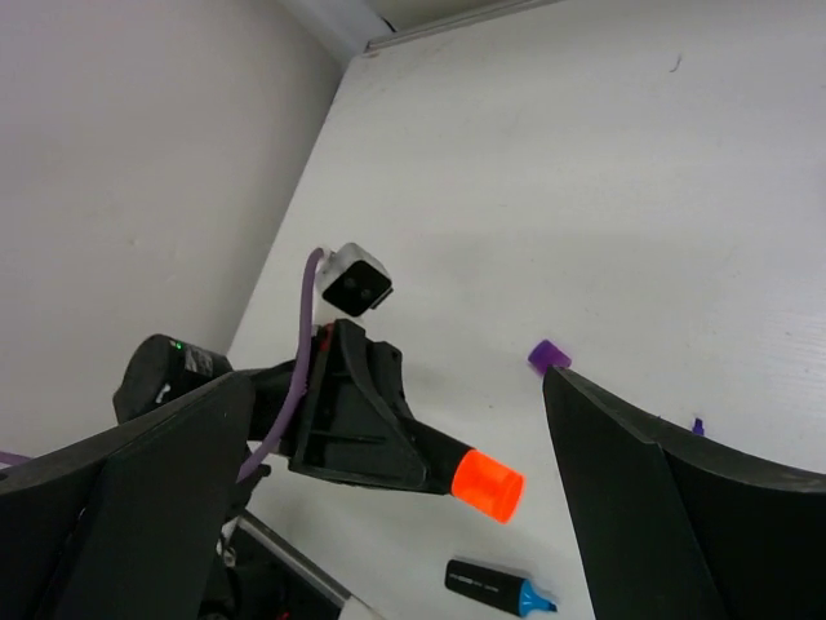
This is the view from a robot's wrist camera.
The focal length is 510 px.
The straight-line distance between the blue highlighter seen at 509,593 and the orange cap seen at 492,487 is 7.7 inches.
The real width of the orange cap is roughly 1.4 inches.
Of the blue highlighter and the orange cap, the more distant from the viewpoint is the blue highlighter.
